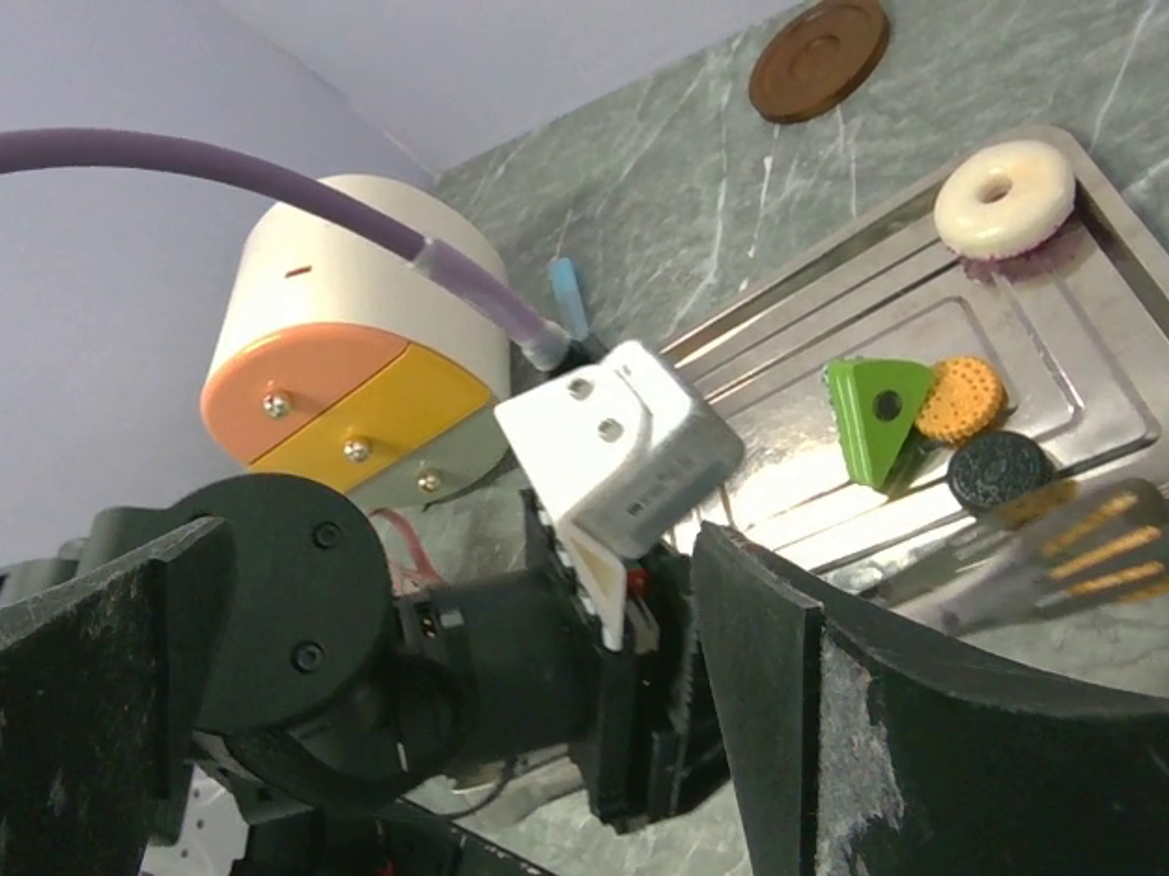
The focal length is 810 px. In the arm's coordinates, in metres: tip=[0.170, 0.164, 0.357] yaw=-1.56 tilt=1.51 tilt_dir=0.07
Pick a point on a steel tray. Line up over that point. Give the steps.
Steel tray: at (1134, 381)
Spot straight below the gripper: (1046, 812)
Gap right in the picture ≈ 0.104 m
Gap up in the picture ≈ 0.180 m
Picture right, in the arm's axes = (cos(yaw), sin(yaw)) = (cos(-1.56), sin(-1.56)) = (0.011, -1.000)
Picture up, in the arm's axes = (-sin(yaw), cos(yaw)) = (1.000, 0.011)
Move = gap right · picture right + gap up · picture up = 0.104 · (0.011, -1.000) + 0.180 · (1.000, 0.011) = (0.181, -0.102) m
Target = tip + move = (0.170, 0.164) + (0.181, -0.102) = (0.351, 0.062) m
Length of the move = √(0.181² + (-0.102)²) = 0.208 m
Lined up before moving (within 0.02 m)? 0.208 ≥ 0.02, so no
